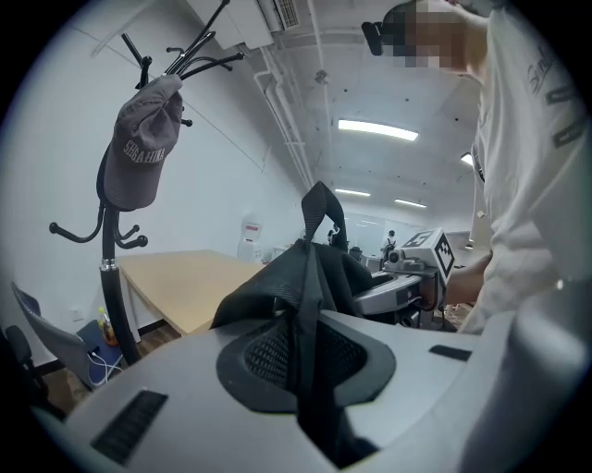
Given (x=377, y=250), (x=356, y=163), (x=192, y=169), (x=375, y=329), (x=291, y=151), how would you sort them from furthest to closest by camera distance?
1. (x=377, y=250)
2. (x=356, y=163)
3. (x=291, y=151)
4. (x=192, y=169)
5. (x=375, y=329)

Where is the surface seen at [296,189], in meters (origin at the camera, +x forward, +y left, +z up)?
(4.251, 0.027, 1.528)

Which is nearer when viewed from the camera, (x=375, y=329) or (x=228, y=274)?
(x=375, y=329)

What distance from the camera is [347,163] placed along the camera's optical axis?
410.5 cm

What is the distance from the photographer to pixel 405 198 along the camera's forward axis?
4704mm

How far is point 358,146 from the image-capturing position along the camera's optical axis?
125.10 inches

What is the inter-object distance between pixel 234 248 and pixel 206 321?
5.814ft

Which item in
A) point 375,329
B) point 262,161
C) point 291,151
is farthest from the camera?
point 291,151

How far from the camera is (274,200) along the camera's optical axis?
305.4 cm

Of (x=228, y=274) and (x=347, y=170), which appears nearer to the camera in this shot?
(x=228, y=274)

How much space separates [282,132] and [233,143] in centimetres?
97.4

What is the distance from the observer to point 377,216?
522.3 cm

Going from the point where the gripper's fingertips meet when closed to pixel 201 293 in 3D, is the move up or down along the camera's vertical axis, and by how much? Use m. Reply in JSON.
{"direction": "down", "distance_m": 0.217}

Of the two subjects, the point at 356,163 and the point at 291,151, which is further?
the point at 356,163

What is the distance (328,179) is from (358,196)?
59.40 inches

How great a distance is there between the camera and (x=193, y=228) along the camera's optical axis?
1.30 meters

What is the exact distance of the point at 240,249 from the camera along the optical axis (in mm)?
2146

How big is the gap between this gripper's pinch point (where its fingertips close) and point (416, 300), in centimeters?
18.0

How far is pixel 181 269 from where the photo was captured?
2.551 ft

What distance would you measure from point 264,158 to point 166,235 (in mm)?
2039

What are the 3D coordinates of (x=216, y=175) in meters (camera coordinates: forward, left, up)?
(1.461, 0.967, 0.751)

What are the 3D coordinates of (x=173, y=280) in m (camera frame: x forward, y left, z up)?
(0.603, 0.684, -0.234)

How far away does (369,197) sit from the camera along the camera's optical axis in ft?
17.85

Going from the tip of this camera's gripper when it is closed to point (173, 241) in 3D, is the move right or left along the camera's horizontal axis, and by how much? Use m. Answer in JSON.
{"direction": "left", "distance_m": 1.196}

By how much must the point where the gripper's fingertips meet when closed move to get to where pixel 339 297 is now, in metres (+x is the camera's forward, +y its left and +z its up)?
(0.022, -0.035, -0.008)

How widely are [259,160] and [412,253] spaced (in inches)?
102.21

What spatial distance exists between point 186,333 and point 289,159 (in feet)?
12.44
